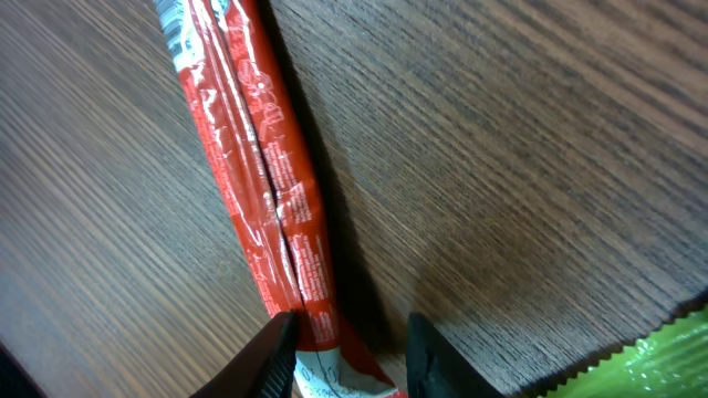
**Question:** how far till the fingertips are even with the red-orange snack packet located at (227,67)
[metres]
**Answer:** 0.022 metres

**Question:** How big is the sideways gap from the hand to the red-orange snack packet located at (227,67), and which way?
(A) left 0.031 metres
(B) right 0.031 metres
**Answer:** A

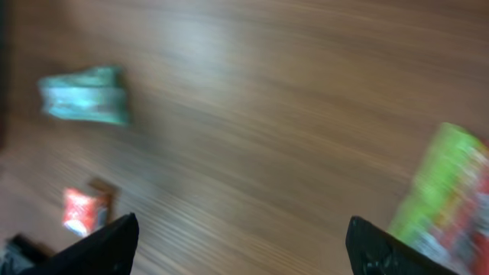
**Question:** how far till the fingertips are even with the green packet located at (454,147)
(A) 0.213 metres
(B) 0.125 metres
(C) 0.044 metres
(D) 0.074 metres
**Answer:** B

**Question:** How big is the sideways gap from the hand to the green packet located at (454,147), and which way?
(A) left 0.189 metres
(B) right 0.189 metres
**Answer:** B

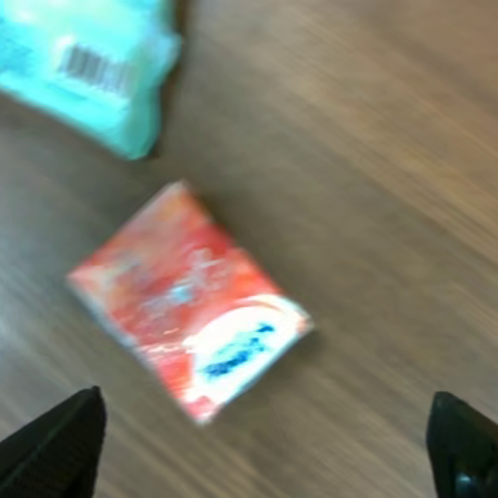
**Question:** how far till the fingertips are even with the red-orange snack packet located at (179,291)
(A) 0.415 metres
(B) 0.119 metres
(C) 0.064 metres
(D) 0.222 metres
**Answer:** C

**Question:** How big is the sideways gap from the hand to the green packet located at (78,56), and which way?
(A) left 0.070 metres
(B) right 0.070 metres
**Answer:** A

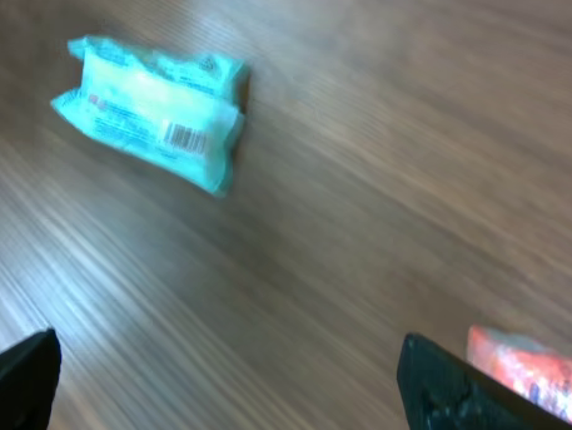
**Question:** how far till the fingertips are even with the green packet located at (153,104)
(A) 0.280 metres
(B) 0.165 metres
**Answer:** B

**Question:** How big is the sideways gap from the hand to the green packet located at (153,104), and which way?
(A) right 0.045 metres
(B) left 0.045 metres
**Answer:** B

